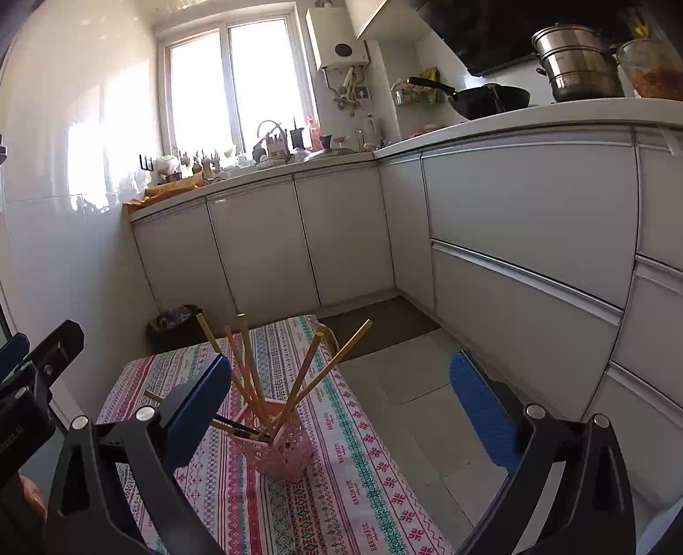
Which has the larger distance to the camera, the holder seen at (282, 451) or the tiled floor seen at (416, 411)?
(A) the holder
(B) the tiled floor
B

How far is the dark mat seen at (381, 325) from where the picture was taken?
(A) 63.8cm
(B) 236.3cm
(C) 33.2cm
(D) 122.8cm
D

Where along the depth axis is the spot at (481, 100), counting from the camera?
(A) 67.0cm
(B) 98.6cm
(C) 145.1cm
A

